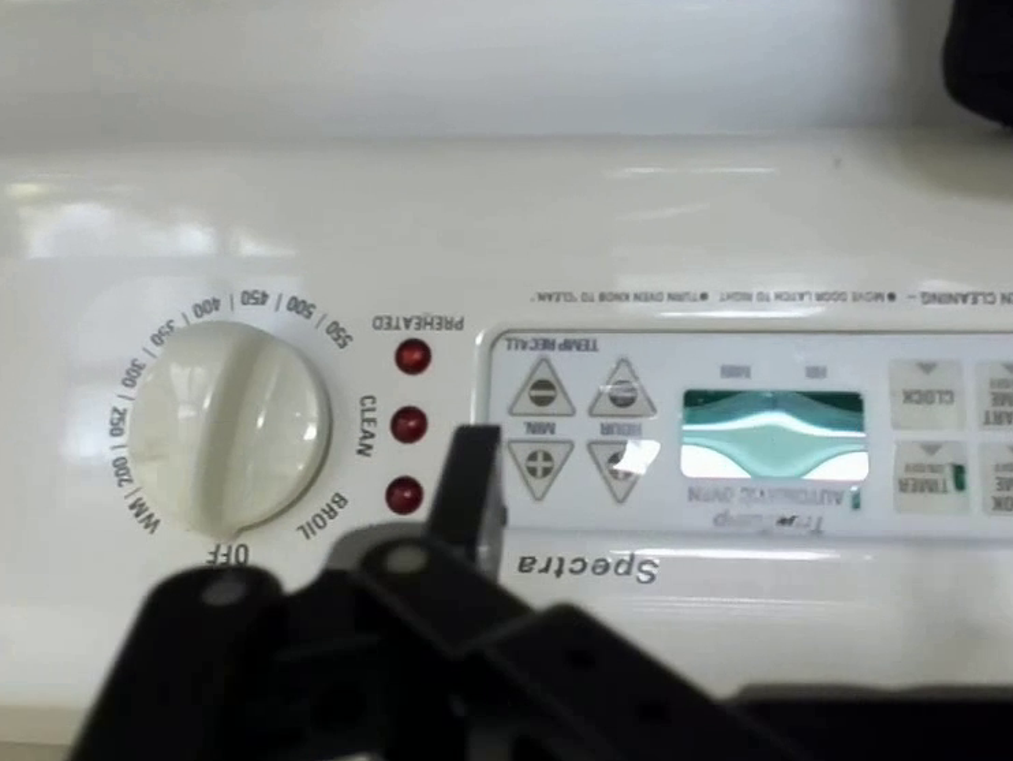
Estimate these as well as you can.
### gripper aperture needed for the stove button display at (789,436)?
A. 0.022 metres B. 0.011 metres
A

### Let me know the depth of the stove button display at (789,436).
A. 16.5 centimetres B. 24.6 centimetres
B

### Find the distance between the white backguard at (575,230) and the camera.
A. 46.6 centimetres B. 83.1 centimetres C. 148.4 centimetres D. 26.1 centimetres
D

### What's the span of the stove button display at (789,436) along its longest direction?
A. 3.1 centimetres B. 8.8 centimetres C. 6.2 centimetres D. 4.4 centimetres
D

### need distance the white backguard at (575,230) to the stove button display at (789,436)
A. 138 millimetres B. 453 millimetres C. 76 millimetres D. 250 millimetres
C

